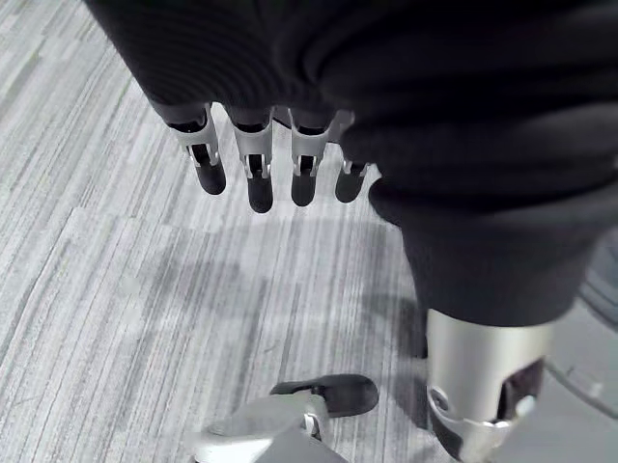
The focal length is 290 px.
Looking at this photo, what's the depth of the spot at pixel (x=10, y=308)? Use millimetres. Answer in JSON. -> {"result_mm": 539}
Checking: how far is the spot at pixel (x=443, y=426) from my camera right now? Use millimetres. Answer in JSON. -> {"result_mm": 91}
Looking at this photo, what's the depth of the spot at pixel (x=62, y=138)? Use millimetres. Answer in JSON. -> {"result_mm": 677}
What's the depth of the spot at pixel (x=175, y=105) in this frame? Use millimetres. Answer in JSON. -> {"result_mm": 94}
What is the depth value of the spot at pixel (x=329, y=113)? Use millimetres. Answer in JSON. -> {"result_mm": 96}
